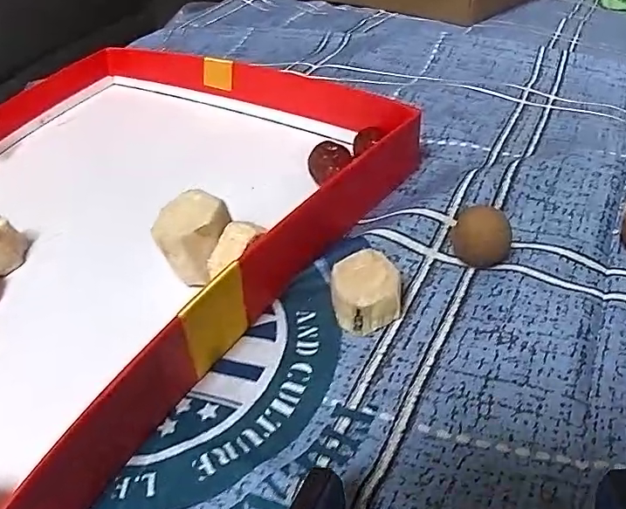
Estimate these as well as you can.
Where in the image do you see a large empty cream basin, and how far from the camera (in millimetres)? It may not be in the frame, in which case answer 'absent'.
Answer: absent
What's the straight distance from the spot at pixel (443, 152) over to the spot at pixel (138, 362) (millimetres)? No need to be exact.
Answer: Roughly 174 mm.
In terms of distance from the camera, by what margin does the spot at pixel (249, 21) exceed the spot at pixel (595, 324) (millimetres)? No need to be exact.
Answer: Roughly 297 mm.
